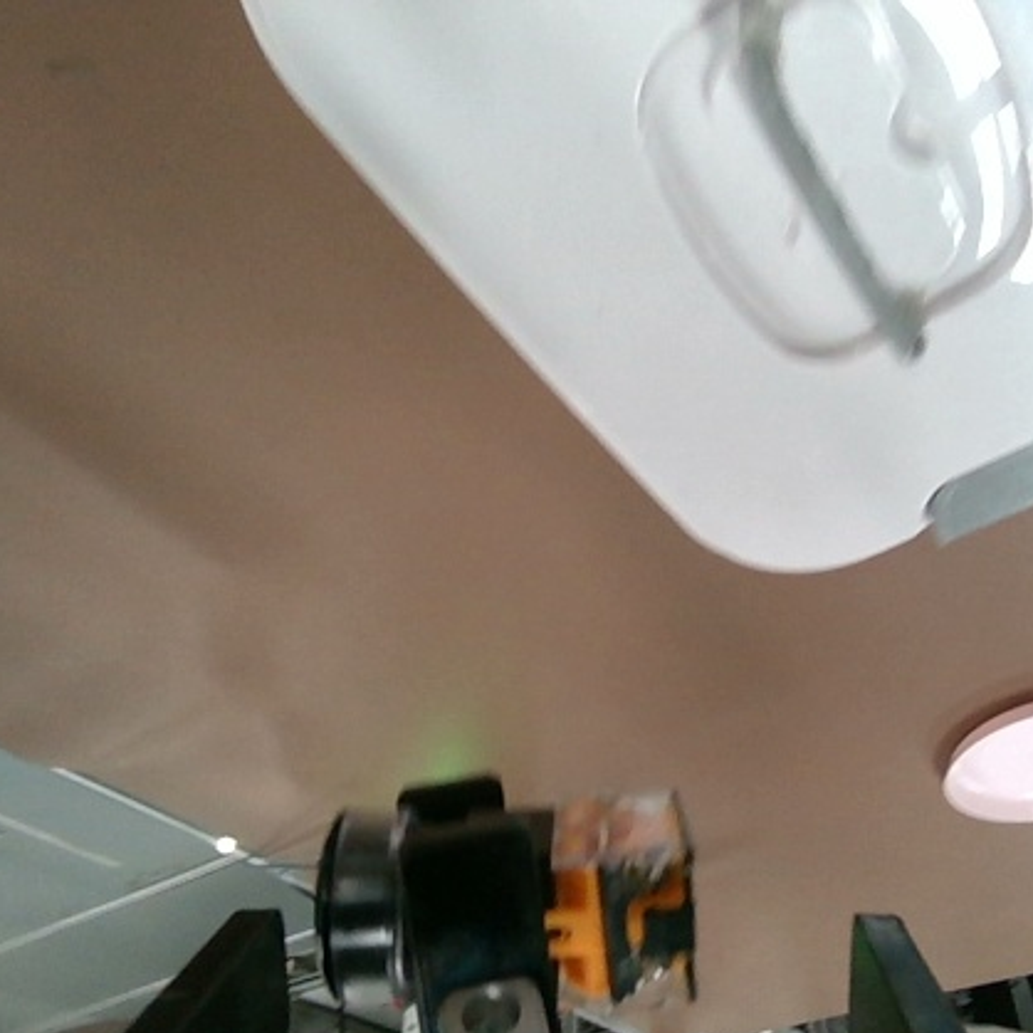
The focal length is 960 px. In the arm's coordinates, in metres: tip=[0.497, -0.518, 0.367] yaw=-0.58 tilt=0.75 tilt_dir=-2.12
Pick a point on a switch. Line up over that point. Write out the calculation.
Switch: at (626, 898)
Spot straight below the gripper: (568, 965)
Gap right in the picture ≈ 0.011 m
Gap up in the picture ≈ 0.027 m
Picture right, in the arm's axes = (cos(yaw), sin(yaw)) = (cos(-0.58), sin(-0.58)) = (0.836, -0.548)
Picture up, in the arm's axes = (-sin(yaw), cos(yaw)) = (0.548, 0.836)
Move = gap right × picture right + gap up × picture up = 0.011 × (0.836, -0.548) + 0.027 × (0.548, 0.836) = (0.024, 0.017) m
Goal = tip + move = (0.497, -0.518) + (0.024, 0.017) = (0.521, -0.501) m
Distance to move = √(0.024² + 0.017²) = 0.029 m
Lined up to begin with (within 0.02 m)? 0.029 ≥ 0.02, so no
